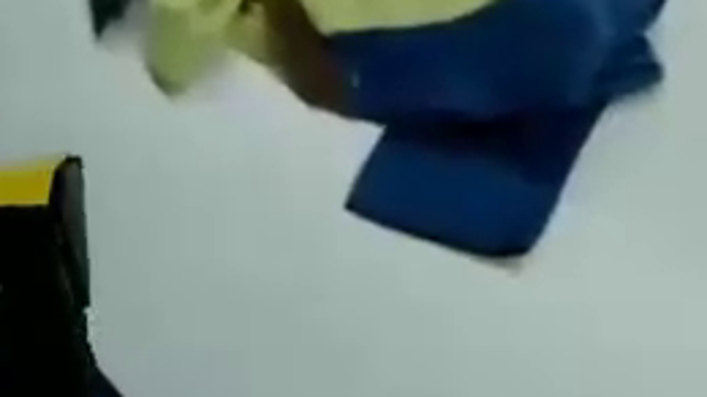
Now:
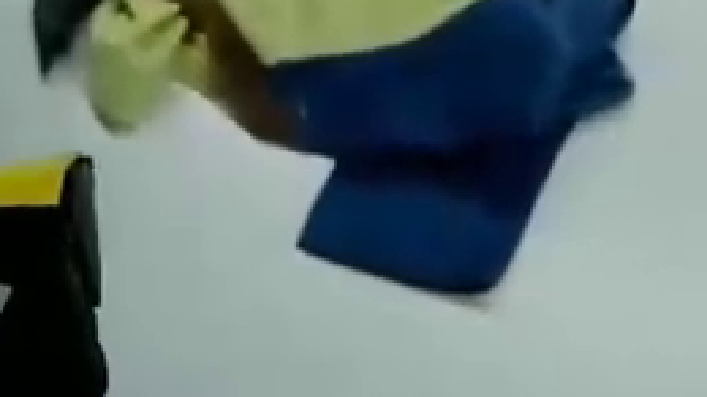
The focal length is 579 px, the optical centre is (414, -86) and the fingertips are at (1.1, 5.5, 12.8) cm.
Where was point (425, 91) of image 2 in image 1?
[471, 65]
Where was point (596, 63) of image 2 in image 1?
[629, 49]
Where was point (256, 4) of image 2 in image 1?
out of view
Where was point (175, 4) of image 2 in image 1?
out of view
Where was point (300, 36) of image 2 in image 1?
[356, 9]
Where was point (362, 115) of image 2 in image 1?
[411, 86]
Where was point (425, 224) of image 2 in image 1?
[465, 190]
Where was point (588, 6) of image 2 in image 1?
out of view
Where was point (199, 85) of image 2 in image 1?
[256, 52]
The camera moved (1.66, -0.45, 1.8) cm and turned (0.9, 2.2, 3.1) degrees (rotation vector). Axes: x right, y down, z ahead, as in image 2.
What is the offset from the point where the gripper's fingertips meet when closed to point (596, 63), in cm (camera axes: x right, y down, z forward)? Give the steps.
In image 1: (629, 49)
Lens distortion: too large to triangulate
Depth ≈ 27.9 cm
Right of the camera ≈ 9.3 cm
Down from the camera ≈ 7.7 cm
Offset = (right, down, depth) - fingertips = (9.3, 7.7, 27.9) - (1.1, 5.5, 12.8) = (8.2, 2.2, 15.1) cm
Between the fingers? no
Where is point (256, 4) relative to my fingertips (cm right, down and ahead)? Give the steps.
In image 1: out of view, so can't triangulate
Depth ≈ 28.0 cm
Right of the camera ≈ -7.9 cm
Down from the camera ≈ 4.5 cm
Offset = (right, down, depth) - fingertips = (-7.9, 4.5, 28.0) - (1.1, 5.5, 12.8) = (-9.0, -1.0, 15.2) cm
Between the fingers? no
